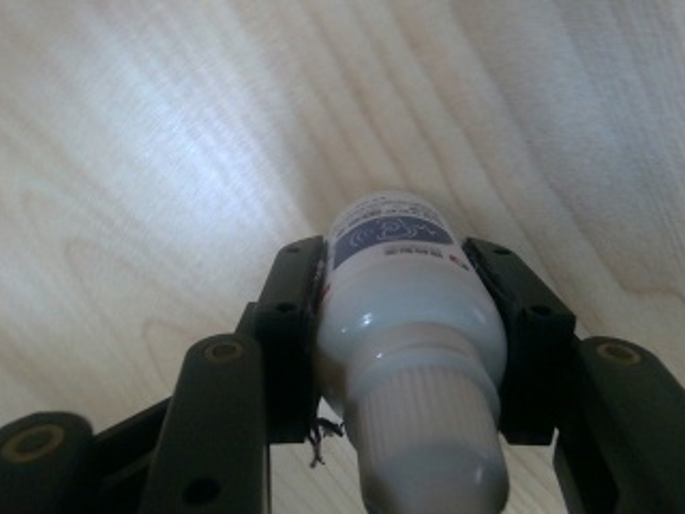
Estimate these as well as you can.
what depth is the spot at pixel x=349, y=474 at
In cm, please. 15.6 centimetres
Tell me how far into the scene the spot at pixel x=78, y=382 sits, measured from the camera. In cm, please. 14.0 centimetres
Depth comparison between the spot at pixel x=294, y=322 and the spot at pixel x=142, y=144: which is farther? the spot at pixel x=142, y=144
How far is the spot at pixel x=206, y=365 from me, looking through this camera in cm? 6.9 centimetres
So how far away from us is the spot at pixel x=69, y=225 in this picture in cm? 12.1 centimetres
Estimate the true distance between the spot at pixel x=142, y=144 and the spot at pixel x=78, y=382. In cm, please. 7.7 centimetres
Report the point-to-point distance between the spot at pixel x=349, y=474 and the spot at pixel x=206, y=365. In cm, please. 10.7 centimetres
